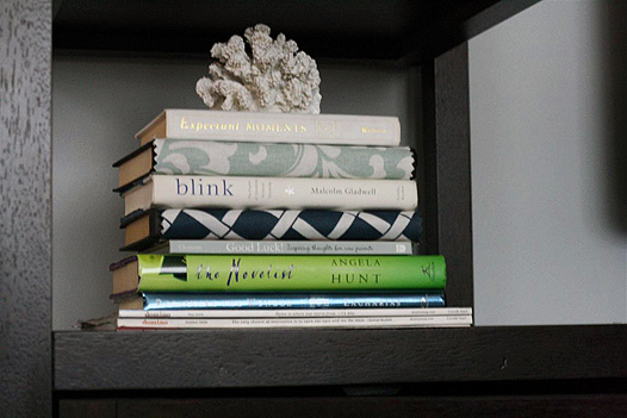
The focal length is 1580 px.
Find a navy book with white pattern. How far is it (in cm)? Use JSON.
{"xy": [268, 225], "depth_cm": 124.2}
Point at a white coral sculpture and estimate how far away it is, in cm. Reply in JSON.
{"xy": [261, 75], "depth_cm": 136.0}
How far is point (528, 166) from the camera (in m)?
1.630
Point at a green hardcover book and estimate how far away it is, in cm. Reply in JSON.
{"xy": [278, 273], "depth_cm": 122.1}
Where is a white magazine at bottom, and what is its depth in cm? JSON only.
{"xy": [291, 323], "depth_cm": 120.3}
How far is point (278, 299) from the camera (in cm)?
121.7
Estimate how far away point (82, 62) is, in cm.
150.4
